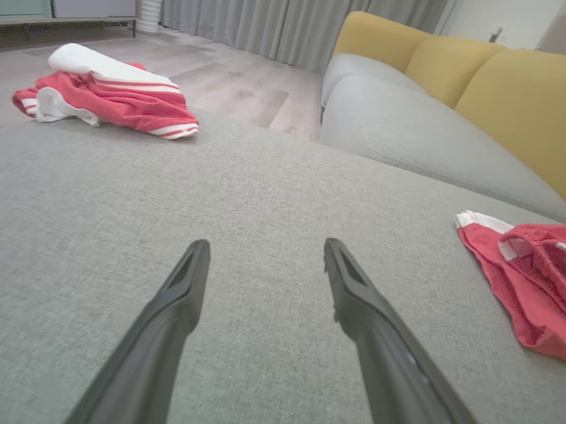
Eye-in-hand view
(1) From the camera, how far is pixel 13,364 (centimeters)? Digits only.
Solution: 12.2
(2) Give me the depth of pixel 96,209. Use centimeters. Digits only.
Solution: 20.4
(3) Distance to pixel 189,166 exceeds distance to pixel 138,294 by how much (centimeters)? Digits only.
Solution: 11.6
(4) For this image, determine the depth of pixel 496,391. Use centimeters. Digits only.
Solution: 17.5
